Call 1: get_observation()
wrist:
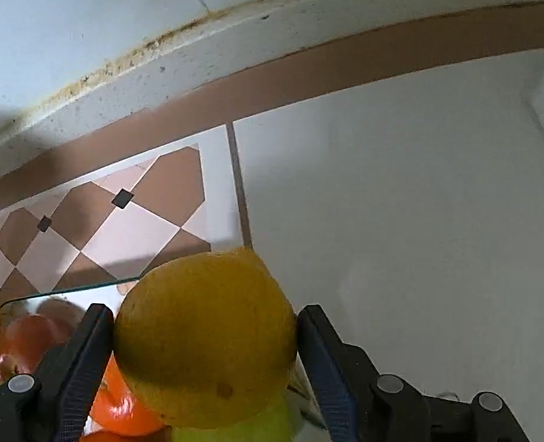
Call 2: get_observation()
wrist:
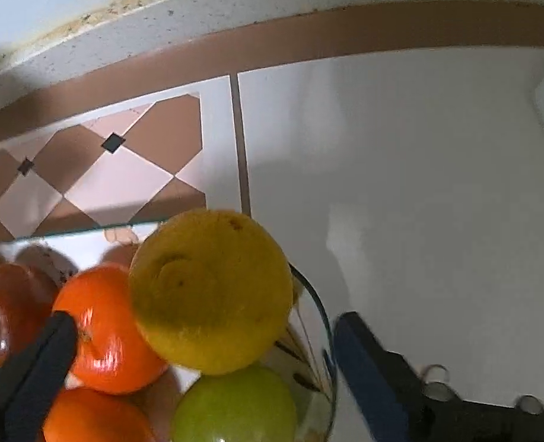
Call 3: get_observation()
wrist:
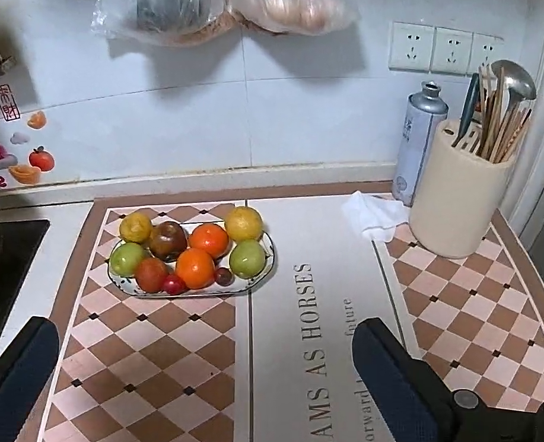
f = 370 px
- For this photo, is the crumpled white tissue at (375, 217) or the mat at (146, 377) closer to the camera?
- The mat.
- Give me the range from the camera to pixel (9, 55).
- About 0.486 metres.
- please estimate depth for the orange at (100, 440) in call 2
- About 0.129 metres.
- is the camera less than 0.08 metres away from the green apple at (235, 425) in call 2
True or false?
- False.
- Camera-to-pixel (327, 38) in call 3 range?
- About 0.562 metres.
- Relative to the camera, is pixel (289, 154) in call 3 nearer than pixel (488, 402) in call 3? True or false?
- False.
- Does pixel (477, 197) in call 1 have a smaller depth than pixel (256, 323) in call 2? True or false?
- False.
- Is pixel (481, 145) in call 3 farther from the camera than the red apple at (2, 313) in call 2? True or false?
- True.
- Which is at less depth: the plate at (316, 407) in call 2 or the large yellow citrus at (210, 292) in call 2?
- The large yellow citrus.
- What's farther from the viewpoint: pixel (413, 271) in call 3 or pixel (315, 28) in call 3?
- Pixel (413, 271) in call 3.
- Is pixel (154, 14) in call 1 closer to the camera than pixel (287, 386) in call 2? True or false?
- False.
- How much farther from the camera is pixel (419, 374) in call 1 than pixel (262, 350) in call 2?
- 0.038 metres.
